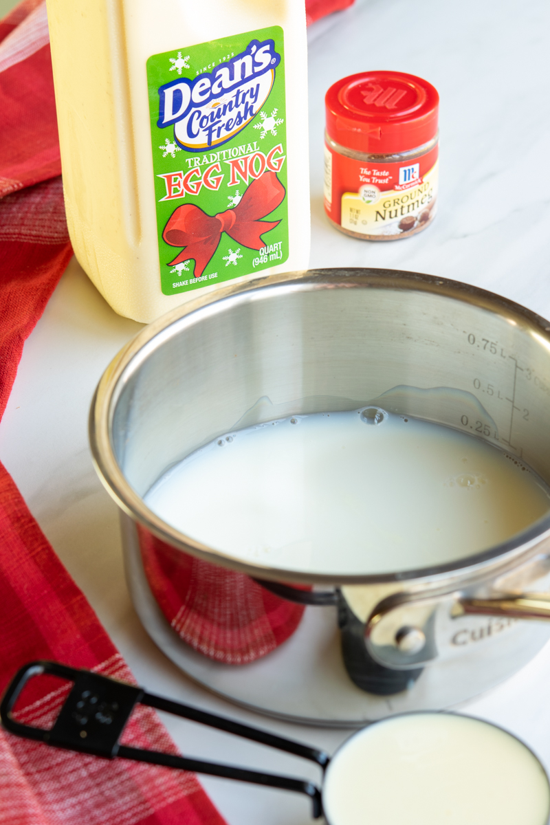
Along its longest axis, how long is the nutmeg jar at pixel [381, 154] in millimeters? 69 mm
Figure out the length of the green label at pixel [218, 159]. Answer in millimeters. 91 mm
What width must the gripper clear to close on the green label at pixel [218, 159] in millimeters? 49 mm
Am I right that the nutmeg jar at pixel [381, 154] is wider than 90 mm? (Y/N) N
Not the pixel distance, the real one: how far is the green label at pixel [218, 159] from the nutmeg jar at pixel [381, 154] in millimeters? 78 mm
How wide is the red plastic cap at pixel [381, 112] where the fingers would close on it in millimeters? 45 mm
